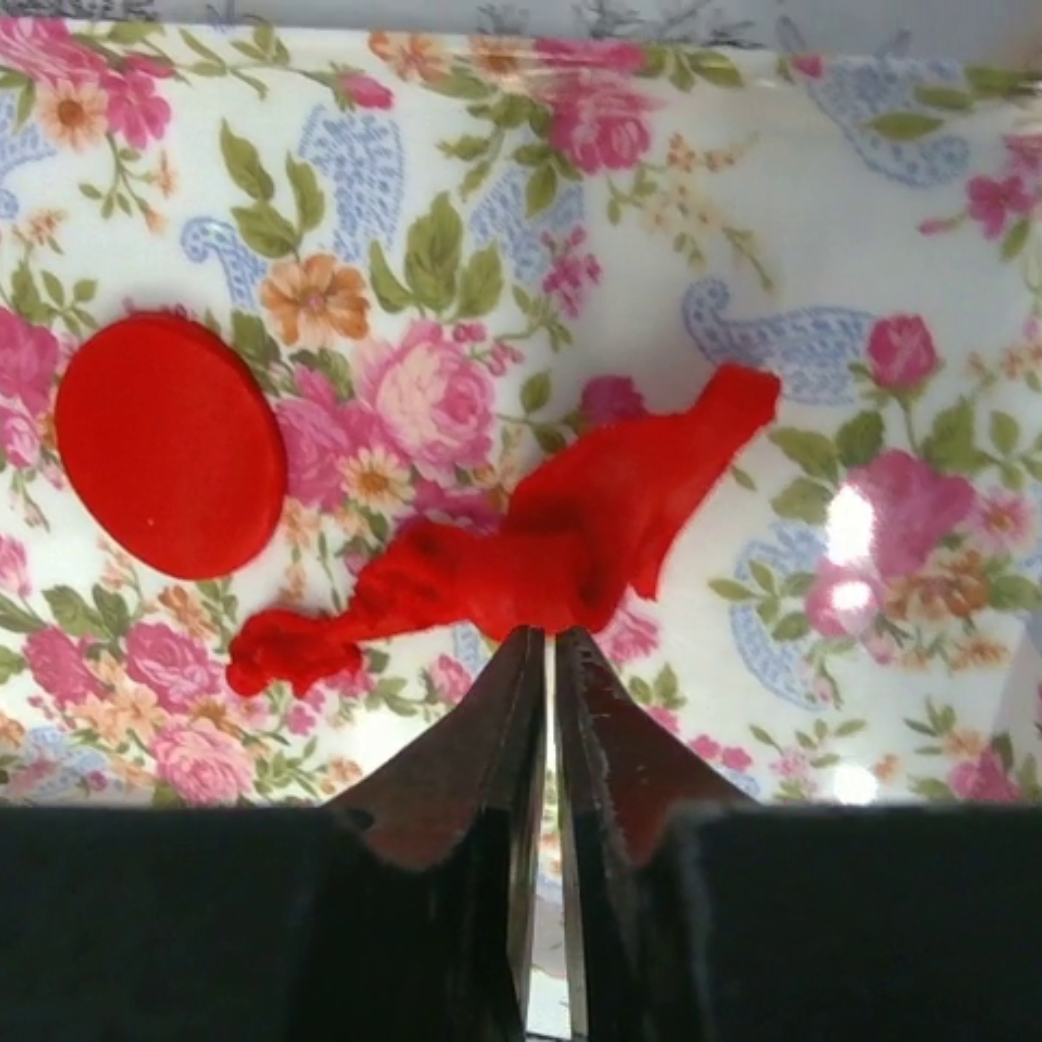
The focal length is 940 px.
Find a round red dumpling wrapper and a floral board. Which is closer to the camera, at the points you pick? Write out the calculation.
Round red dumpling wrapper: pixel (163, 424), depth: about 21.4 cm
Floral board: pixel (485, 229), depth: about 17.8 cm
Depths: 17.8 < 21.4
Answer: floral board
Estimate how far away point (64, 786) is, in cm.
28.6
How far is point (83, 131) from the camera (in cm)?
19.5
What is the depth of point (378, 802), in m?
0.081
